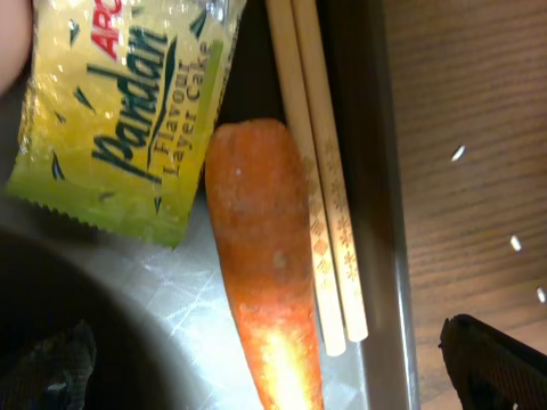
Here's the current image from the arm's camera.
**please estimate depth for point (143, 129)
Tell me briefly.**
Somewhere near 107 mm.

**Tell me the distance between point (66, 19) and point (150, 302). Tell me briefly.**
Looks like 89 mm.

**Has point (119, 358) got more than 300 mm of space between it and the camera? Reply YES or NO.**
NO

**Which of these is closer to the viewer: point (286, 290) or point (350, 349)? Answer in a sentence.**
Point (286, 290) sits closer.

